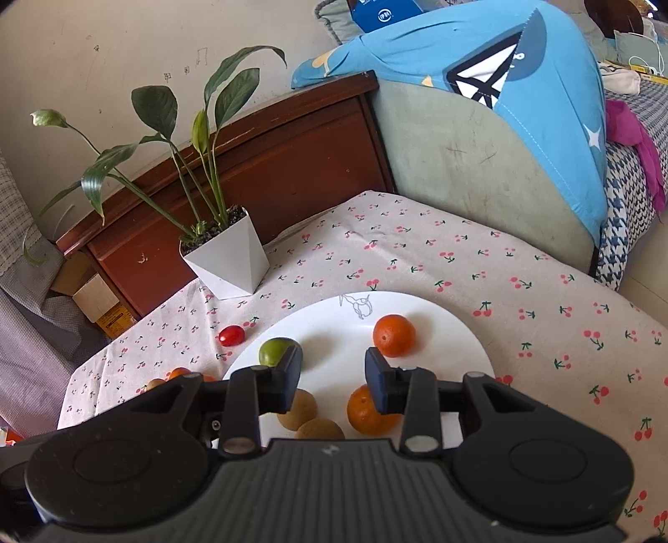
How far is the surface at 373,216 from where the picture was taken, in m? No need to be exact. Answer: 0.39
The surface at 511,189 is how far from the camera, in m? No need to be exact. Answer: 0.27
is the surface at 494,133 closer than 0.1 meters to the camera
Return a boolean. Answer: false
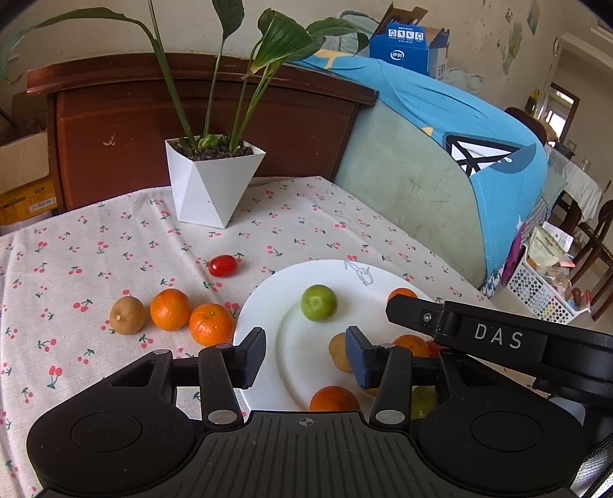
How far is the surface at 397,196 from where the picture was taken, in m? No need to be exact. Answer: 0.45
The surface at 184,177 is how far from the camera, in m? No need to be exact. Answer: 0.25
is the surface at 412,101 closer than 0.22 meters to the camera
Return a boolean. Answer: false
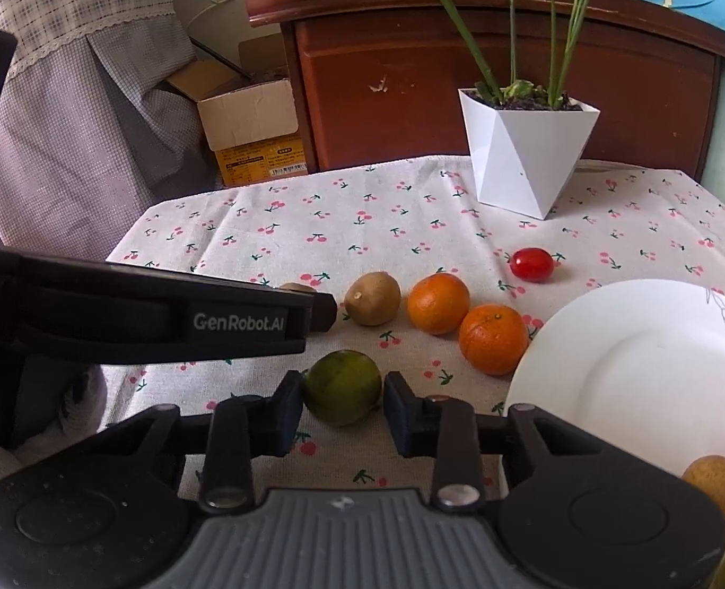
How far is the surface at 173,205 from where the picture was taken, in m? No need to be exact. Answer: 0.34
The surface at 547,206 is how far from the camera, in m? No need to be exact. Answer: 0.27
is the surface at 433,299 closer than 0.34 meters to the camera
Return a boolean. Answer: true
